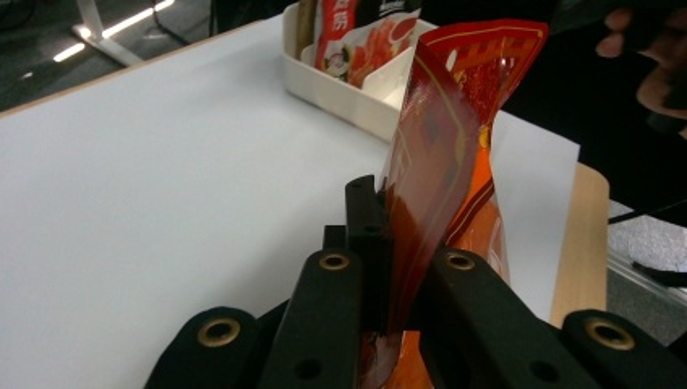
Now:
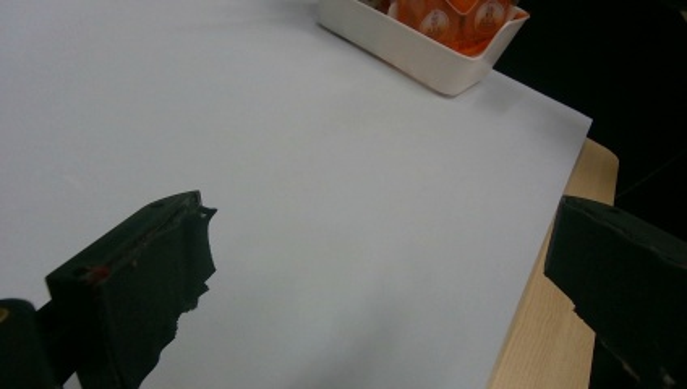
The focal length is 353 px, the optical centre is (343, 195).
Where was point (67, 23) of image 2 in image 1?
[32, 188]
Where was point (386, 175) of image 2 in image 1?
hidden
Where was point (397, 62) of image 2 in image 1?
[378, 131]
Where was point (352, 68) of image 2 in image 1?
[333, 152]
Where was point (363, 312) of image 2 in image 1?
out of view
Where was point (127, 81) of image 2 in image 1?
[109, 259]
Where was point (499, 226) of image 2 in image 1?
hidden
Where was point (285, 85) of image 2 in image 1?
[270, 203]
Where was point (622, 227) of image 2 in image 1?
on the gripper
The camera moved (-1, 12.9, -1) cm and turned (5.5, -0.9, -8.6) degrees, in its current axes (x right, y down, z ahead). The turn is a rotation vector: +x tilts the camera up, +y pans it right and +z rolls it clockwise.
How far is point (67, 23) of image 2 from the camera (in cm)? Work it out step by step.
Match in image 1: (32, 188)
Lens distortion: small
Corrected for the turn = (32, 188) rotated by (-5.5, 0.9, 8.6) degrees = (45, 176)
Disparity in y = 176 - 23 = 153 px
Pixels from centre = 176 - 195 = -19 px
Depth = (focal length * move down - pixels from centre * move ahead) / disparity = (353 * 12.9 - (-19) * (-1)) / 153 = (4553.7 - 19) / 153 = 4534.7 / 153 = 29.6 cm
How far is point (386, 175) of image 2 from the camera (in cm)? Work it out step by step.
Match in image 1: hidden, so can't triangulate
Depth by eye: about 26.6 cm
